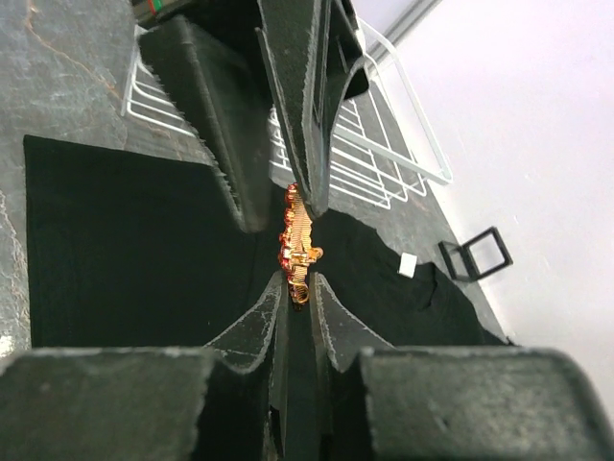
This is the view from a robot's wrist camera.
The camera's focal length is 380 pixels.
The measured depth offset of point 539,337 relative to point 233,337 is 53.9 centimeters.
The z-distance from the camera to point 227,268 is 34.2 centimeters.
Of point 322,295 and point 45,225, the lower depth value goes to point 322,295.
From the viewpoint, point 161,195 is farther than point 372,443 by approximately 30.5 centimeters.
